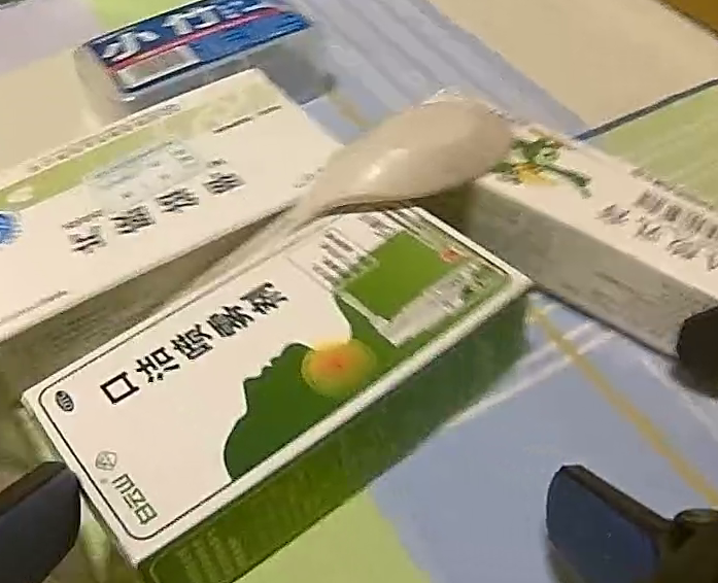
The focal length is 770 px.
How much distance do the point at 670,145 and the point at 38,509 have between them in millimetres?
244

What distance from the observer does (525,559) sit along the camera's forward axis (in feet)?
0.54

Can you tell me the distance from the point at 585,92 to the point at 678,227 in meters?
0.11

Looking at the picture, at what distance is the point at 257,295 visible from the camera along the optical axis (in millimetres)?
181

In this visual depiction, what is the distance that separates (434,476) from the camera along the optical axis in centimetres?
18.0

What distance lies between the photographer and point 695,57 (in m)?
0.31

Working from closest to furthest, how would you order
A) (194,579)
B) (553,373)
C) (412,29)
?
(194,579) → (553,373) → (412,29)

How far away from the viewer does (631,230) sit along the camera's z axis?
197mm

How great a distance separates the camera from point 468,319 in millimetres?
176

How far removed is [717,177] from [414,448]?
15.7 centimetres

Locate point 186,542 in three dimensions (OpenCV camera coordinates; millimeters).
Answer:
(-33, 49, 143)

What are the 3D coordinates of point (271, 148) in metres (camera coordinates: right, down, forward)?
(-0.026, -0.043, 0.226)

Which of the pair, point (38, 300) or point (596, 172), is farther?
point (596, 172)

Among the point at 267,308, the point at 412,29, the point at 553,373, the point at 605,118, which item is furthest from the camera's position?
the point at 412,29

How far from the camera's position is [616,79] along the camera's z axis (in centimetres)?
29.8

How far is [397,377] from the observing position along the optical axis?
0.17m

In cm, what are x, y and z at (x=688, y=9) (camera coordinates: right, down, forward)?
(16.1, -13.6, 33.2)

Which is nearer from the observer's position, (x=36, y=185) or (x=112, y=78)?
(x=36, y=185)

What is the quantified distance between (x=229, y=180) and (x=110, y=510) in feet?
0.35

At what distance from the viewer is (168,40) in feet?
0.86

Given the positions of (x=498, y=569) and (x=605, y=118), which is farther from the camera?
(x=605, y=118)

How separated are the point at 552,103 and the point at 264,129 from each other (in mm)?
119

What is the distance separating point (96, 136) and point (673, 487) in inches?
7.79
